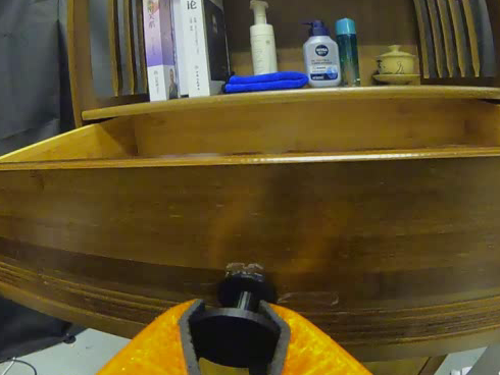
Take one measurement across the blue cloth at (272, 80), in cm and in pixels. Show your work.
Actual size ~ 13.4 cm
Edges: (224, 85), (307, 78)
Size in pixels = sqrt((307 - 224)**2 + (85 - 78)**2) = 83 px
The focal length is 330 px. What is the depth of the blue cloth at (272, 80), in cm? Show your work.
Distance from the camera = focal length * actual size / size in pixels = 330 * 13.4 / 83 = 53.3 cm
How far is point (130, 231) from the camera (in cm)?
15.6
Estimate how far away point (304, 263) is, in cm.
14.5
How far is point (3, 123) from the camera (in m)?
0.748
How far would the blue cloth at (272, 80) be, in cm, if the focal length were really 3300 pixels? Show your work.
Distance from the camera = focal length * actual size / size in pixels = 3300 * 13.4 / 83 = 532.8 cm
